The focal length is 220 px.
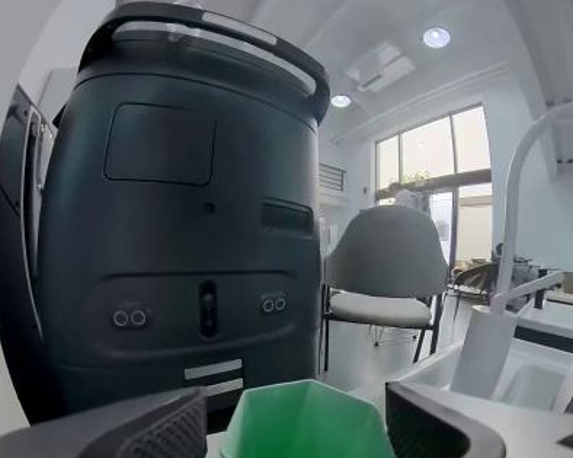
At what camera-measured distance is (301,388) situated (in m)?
0.09

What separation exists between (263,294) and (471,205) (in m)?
5.52

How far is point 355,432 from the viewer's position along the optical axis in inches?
3.01

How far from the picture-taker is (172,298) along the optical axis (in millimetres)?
286

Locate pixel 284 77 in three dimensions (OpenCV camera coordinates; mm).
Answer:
(-8, -314, 431)

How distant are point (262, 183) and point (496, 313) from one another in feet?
1.23

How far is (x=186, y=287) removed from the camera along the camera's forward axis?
29.9 cm

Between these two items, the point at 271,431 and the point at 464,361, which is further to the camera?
the point at 464,361

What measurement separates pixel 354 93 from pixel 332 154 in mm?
1912

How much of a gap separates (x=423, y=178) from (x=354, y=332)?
508.0cm

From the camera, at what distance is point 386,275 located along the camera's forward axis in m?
0.60

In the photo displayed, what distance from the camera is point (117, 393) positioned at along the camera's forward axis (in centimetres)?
22.0

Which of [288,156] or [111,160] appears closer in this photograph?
[111,160]

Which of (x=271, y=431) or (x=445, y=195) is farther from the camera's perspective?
(x=445, y=195)

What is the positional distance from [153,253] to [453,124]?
6360mm

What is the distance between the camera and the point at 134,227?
0.27 metres

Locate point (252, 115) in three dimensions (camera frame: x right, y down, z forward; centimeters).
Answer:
(-6.0, -20.1, 38.1)

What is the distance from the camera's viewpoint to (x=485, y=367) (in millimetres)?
150

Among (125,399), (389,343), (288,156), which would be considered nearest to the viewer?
(125,399)

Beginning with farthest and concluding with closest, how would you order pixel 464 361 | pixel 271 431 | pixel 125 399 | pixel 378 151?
pixel 378 151, pixel 125 399, pixel 464 361, pixel 271 431

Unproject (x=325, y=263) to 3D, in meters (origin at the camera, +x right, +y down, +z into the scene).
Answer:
(0.144, 0.129, 0.807)

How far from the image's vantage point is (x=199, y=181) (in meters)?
0.32

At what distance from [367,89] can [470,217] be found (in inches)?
158.40
